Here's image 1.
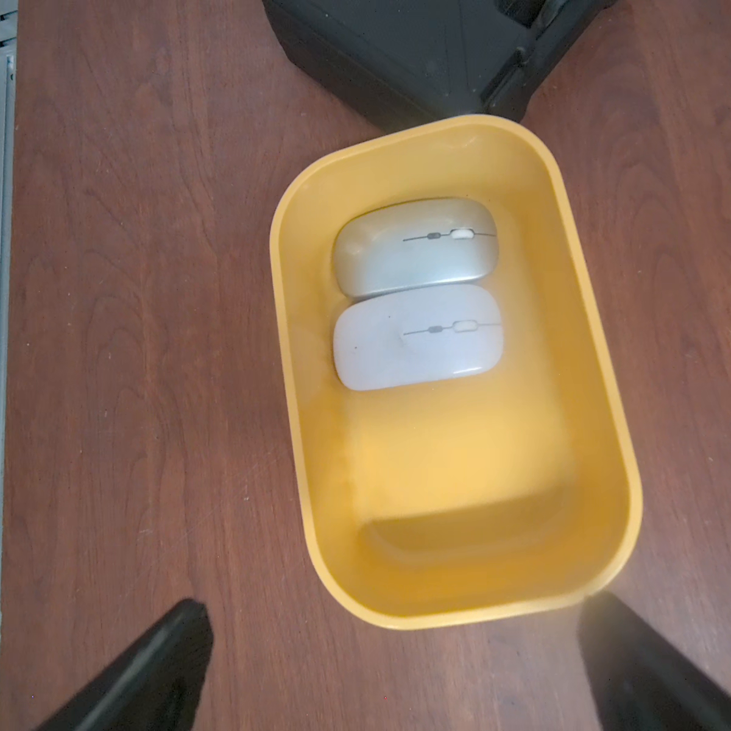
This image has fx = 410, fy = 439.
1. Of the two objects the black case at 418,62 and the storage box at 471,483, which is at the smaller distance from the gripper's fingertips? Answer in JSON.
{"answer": "storage box"}
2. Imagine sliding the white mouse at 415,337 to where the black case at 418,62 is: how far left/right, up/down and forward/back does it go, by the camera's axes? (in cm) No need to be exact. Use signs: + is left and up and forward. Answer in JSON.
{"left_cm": 0, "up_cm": 15, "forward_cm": -1}
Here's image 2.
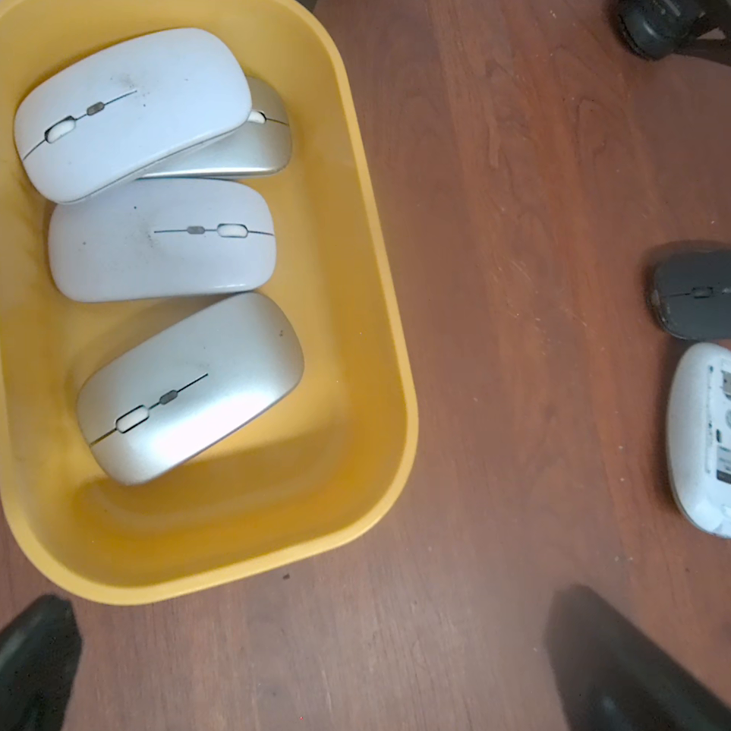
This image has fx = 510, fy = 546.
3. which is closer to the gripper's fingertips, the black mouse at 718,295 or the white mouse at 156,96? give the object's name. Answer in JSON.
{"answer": "white mouse"}
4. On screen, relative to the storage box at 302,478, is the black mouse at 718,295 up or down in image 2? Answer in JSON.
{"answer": "up"}
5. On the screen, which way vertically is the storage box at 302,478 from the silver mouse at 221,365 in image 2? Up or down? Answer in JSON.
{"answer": "down"}
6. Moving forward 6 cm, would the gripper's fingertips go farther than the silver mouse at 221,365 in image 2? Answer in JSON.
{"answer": false}
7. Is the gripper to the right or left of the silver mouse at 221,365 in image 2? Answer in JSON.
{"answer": "right"}
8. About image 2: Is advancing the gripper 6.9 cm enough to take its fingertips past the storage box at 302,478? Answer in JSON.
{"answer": false}
